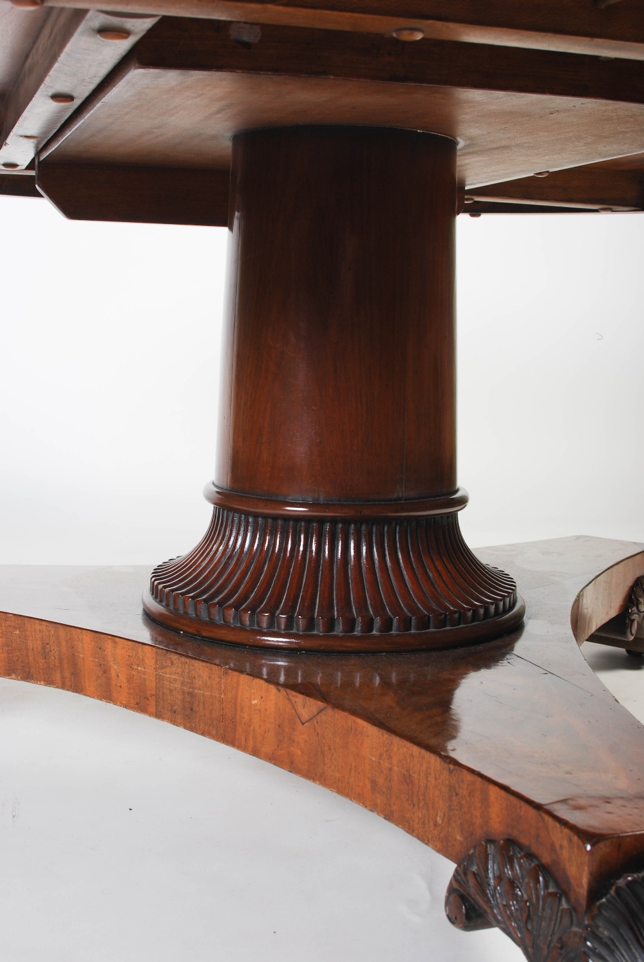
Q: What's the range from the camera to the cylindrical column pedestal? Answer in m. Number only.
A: 1.40
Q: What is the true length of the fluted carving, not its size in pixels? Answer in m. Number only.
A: 0.30
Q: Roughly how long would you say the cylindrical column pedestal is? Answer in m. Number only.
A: 0.44
